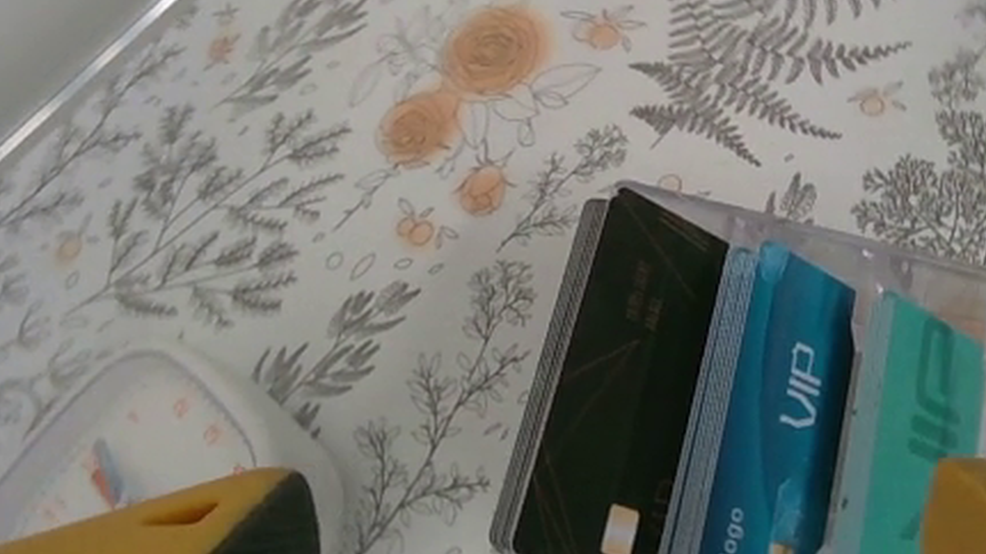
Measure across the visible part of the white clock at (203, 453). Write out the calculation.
Actual span ≈ 9.1 cm
Opposite edges: (26, 445), (330, 459)
Span in pixels = √((330 − 26)² + (459 − 445)²) = 304 px
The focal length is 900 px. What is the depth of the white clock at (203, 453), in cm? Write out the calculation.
Distance = focal length × actual span ÷ span in pixels = 900 × 9.1 ÷ 304 = 26.9 cm
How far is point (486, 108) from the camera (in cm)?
33.3
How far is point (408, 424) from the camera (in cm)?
28.7
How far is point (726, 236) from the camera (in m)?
0.236
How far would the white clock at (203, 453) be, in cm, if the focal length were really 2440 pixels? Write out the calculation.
Distance = focal length × actual span ÷ span in pixels = 2440 × 9.1 ÷ 304 = 73.0 cm
